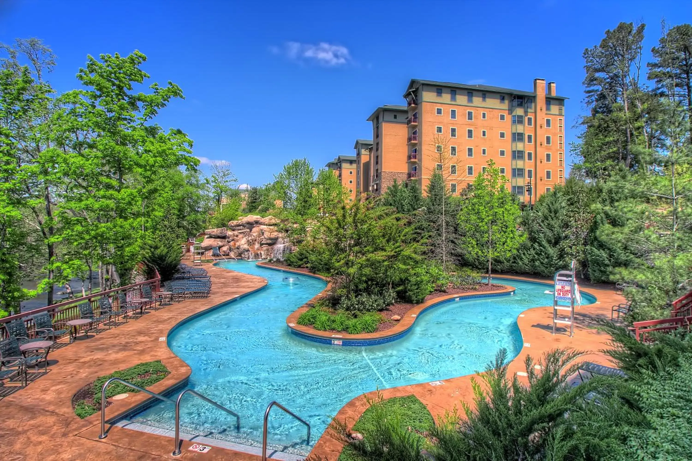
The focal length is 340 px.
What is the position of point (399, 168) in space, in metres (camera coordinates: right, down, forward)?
(7.62, -8.79, 48.97)

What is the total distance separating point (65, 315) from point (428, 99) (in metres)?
41.9

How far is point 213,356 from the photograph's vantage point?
973 centimetres

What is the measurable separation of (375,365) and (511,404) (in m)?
6.16

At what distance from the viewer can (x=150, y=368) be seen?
7523mm

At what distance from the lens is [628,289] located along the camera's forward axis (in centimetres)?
1027

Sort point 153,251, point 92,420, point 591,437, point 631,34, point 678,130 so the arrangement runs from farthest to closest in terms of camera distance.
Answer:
point 631,34, point 153,251, point 678,130, point 92,420, point 591,437

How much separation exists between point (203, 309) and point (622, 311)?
1521 cm

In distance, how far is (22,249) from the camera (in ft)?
50.1

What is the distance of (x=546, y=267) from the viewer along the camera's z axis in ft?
71.9

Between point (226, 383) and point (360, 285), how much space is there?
661cm

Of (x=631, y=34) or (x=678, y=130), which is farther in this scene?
(x=631, y=34)

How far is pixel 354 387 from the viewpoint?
786 centimetres

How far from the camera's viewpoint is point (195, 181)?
4750 cm

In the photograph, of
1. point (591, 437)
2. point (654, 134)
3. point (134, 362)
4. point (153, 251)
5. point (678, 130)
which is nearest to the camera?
point (591, 437)

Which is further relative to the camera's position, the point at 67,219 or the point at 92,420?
the point at 67,219

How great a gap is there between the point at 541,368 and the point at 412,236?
523 inches

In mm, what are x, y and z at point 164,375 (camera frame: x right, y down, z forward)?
(-3898, 3115, 7410)

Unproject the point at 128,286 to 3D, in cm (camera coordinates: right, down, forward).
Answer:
(-797, 205, 1265)

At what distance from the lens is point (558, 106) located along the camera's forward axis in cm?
4741

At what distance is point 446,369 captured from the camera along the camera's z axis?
884 cm

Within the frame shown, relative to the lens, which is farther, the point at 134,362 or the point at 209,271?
the point at 209,271

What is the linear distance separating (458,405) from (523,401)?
3404 mm
